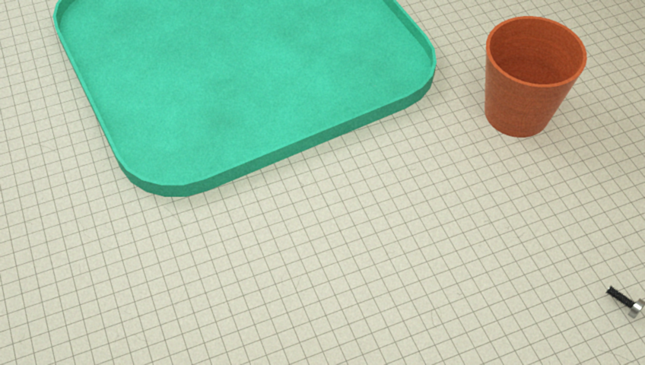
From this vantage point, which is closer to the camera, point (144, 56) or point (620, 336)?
point (620, 336)

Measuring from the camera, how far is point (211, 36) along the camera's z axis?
0.744m

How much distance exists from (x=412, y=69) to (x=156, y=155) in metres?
0.246

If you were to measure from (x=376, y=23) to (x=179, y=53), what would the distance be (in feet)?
0.626

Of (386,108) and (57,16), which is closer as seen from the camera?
(386,108)

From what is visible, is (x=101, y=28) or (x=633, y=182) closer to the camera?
(x=633, y=182)

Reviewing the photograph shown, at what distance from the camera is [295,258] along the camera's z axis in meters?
0.605

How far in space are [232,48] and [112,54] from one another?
11.2cm

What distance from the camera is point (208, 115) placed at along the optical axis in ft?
2.251

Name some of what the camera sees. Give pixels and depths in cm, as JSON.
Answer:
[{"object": "bolt", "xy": [627, 302], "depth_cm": 57.2}]

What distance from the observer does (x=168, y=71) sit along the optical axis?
2.351ft

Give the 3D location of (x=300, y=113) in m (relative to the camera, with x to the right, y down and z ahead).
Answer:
(-0.020, -0.061, 0.687)

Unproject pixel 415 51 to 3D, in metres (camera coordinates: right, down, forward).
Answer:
(0.088, -0.124, 0.733)

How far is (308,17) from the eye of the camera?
2.493 ft

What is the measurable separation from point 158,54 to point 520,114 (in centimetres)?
33.6

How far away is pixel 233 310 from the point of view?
57.9 cm

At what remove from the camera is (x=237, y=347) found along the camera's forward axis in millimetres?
561

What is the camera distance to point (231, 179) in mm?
646
